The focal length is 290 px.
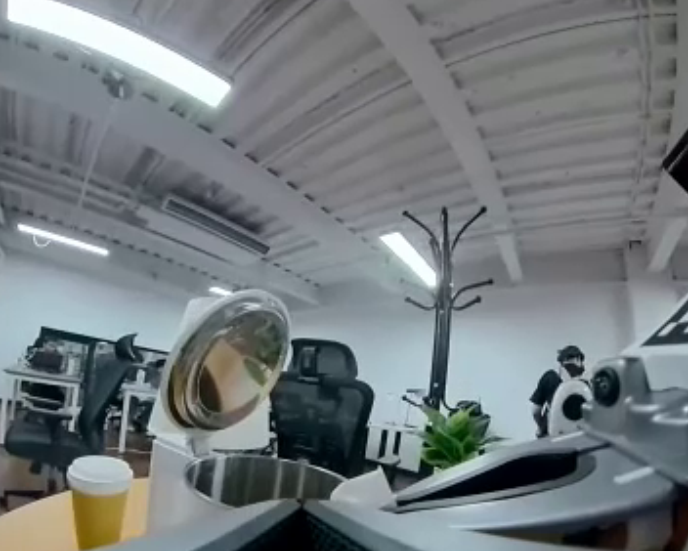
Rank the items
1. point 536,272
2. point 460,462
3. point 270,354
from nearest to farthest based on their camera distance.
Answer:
point 270,354
point 460,462
point 536,272

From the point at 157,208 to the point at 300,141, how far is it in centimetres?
170.6

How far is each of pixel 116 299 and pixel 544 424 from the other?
5.675 meters

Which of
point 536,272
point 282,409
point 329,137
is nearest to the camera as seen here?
point 282,409

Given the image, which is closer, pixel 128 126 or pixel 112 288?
pixel 128 126

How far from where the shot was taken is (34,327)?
284.0cm

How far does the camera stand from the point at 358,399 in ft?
3.606

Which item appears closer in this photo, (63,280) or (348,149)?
(348,149)

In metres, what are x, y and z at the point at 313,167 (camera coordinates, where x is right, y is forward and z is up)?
(-0.258, 2.757, 1.007)

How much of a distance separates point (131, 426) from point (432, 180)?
4.884m

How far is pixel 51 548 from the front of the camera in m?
0.166

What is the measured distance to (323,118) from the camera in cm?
224.1

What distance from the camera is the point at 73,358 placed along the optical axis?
254.4cm

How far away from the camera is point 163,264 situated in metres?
4.407

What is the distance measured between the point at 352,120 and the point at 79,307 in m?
4.479

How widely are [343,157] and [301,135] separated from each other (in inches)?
16.03

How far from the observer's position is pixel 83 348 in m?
3.524

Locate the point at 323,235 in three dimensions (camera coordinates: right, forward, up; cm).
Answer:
(-21.8, 330.6, 44.3)

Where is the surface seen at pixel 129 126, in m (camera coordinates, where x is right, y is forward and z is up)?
(-1.483, 1.814, 1.198)

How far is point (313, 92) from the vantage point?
2.031 meters

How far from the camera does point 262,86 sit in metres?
1.971

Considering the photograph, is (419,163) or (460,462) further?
(419,163)

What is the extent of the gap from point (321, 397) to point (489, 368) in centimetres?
308.7
